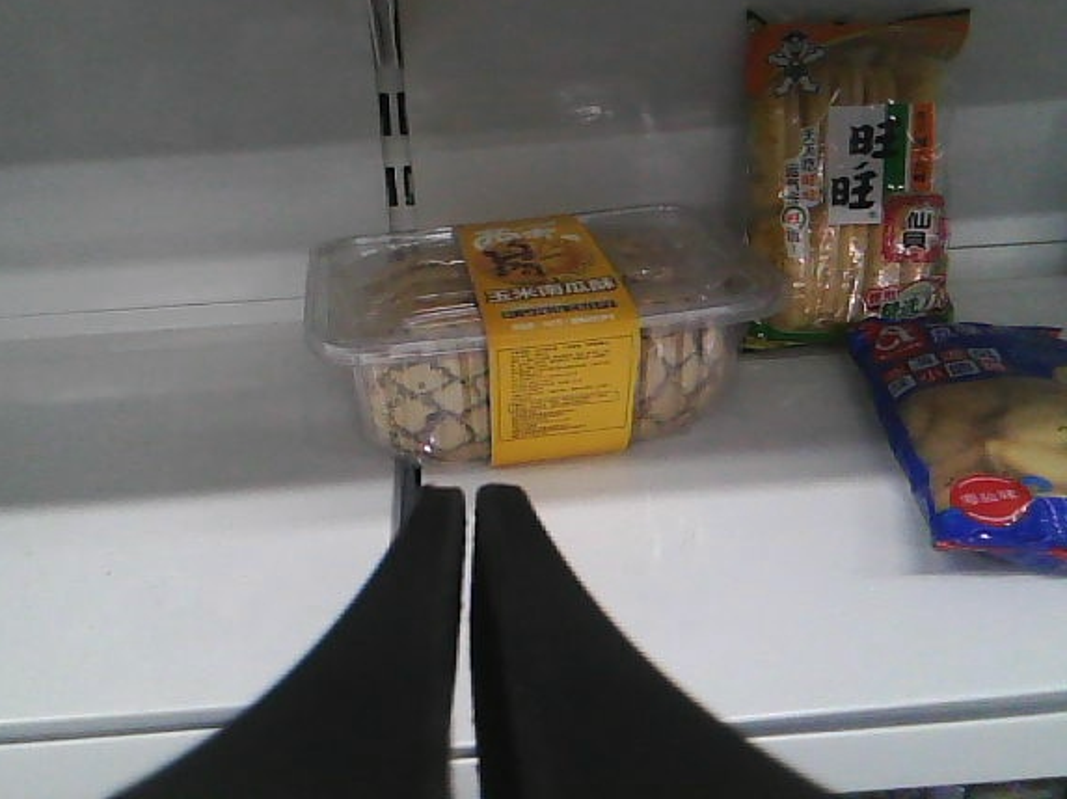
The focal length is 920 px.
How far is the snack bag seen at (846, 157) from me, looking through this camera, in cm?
60.5 cm.
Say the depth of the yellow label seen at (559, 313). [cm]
47.1 cm.
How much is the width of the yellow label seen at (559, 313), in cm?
7.8 cm.
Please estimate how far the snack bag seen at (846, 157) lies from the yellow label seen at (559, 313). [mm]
260 mm.
